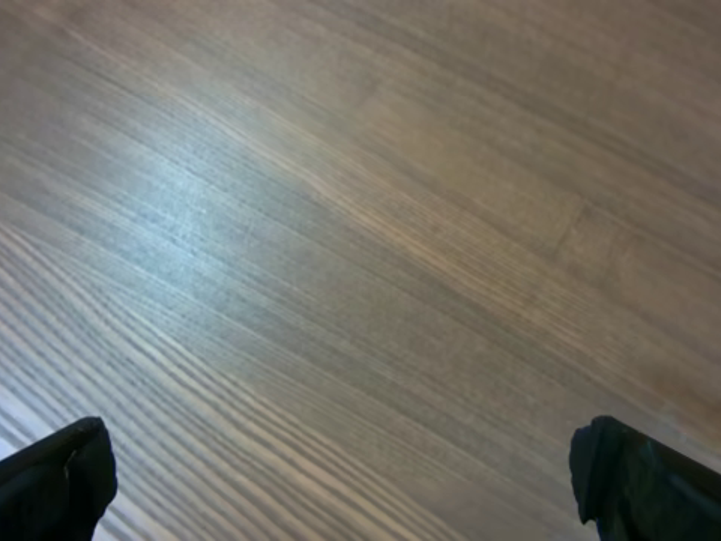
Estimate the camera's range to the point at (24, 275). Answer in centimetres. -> 29.0 cm, roughly.
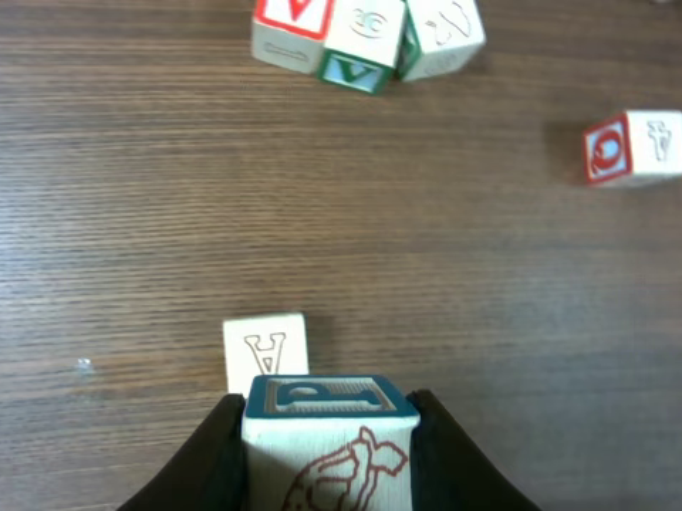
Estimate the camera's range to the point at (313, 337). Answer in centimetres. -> 20.6 cm, roughly.
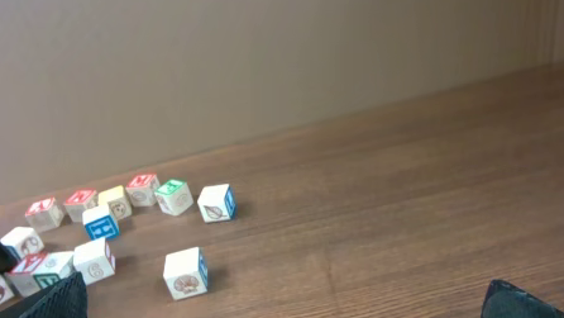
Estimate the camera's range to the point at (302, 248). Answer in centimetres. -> 38.7 cm, roughly.
